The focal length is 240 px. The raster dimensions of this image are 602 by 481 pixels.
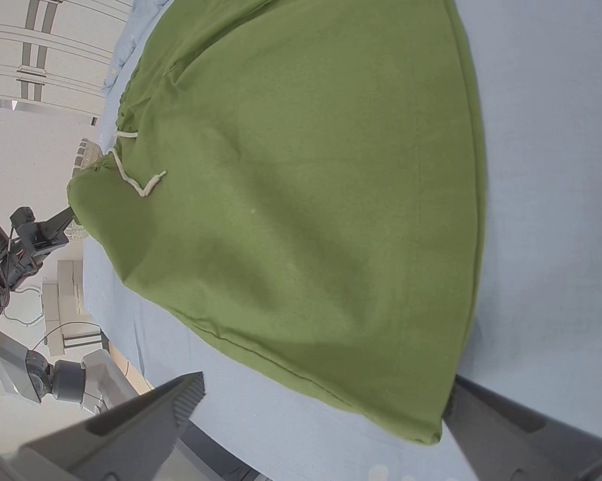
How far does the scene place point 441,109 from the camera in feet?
0.25

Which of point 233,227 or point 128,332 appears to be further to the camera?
point 128,332

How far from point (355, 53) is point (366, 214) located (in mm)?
80

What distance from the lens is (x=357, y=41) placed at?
9.8cm

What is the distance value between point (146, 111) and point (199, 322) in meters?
0.27

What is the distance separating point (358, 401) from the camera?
0.08m

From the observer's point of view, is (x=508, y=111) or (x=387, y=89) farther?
(x=387, y=89)

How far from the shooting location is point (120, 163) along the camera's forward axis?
0.963 ft

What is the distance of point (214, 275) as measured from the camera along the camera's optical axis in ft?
0.44

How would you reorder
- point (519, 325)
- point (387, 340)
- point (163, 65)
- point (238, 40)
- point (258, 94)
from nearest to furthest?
point (519, 325) < point (387, 340) < point (258, 94) < point (238, 40) < point (163, 65)

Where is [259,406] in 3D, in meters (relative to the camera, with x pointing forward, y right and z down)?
(0.128, -0.026, 0.101)

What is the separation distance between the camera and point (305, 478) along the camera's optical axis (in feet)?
0.34

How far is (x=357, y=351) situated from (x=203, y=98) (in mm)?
216

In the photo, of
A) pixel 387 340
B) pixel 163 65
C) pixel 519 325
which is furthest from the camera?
pixel 163 65

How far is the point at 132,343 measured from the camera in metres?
0.29

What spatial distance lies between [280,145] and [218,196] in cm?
5.5

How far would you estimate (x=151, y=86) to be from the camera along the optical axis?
27.5 cm

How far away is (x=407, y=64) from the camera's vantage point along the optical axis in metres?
0.08

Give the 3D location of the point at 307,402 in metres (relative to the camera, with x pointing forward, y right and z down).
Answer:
(0.107, 0.003, 0.082)

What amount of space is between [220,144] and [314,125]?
7.7cm

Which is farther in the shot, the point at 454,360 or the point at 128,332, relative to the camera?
the point at 128,332

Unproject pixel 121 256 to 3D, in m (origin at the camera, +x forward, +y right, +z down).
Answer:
(0.190, -0.164, 0.012)

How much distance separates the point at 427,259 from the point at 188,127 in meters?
0.21
